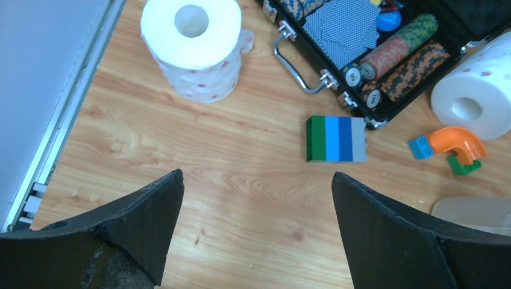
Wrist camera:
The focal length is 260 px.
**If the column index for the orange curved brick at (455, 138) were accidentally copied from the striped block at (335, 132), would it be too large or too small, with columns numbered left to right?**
too small

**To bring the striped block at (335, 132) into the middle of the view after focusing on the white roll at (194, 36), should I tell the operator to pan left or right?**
right

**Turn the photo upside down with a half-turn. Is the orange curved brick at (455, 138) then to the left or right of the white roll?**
left

